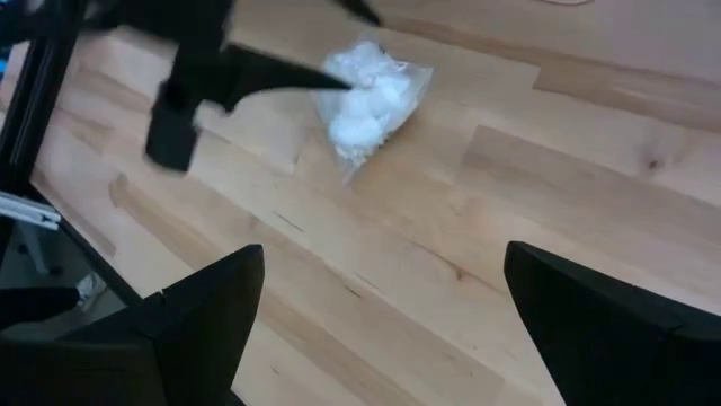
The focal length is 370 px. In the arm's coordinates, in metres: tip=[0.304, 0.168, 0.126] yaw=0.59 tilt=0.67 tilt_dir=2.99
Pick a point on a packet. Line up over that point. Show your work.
Packet: pixel (366, 95)
Going straight down, the gripper lands at: (488, 246)
Gap right in the picture ≈ -0.069 m
Gap up in the picture ≈ 0.099 m
Picture right, in the arm's axes = (cos(yaw), sin(yaw)) = (cos(0.59), sin(0.59)) = (0.831, 0.556)
Picture up, in the arm's axes = (-sin(yaw), cos(yaw)) = (-0.556, 0.831)
Move = gap right × picture right + gap up × picture up = -0.069 × (0.831, 0.556) + 0.099 × (-0.556, 0.831) = (-0.112, 0.044) m
Target = tip + move = (0.304, 0.168) + (-0.112, 0.044) = (0.192, 0.212) m
Length of the move = √((-0.112)² + 0.044²) = 0.120 m
Lined up to begin with (within 0.02 m)? 0.120 ≥ 0.02, so no
